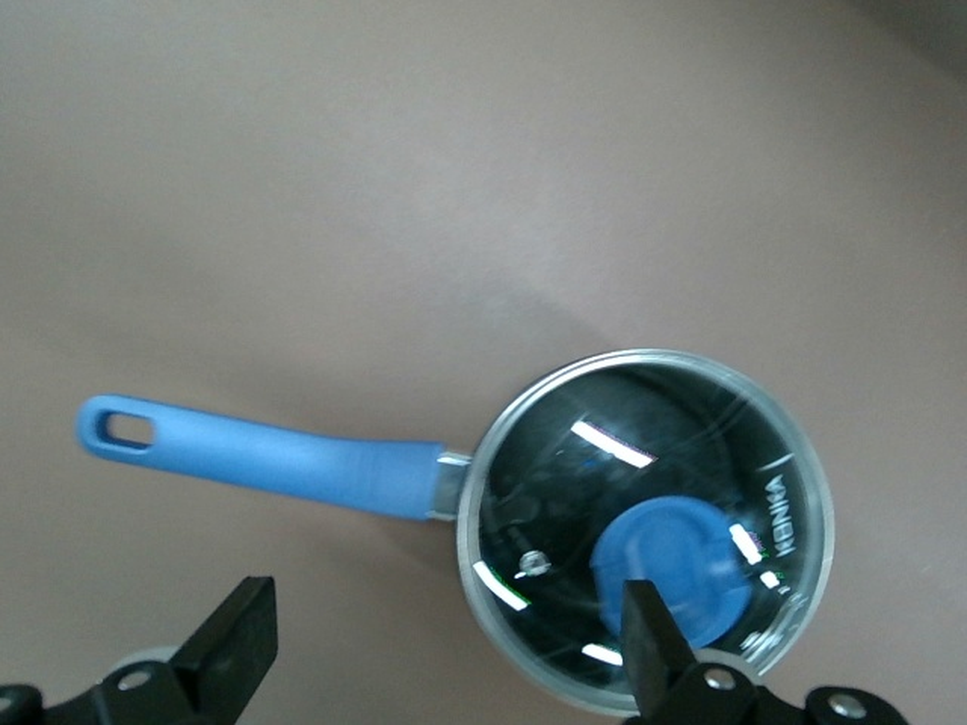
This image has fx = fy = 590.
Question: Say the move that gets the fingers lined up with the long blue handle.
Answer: Left 8.7 centimeters, up 1.2 centimeters

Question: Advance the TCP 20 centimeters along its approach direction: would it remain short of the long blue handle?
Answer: No

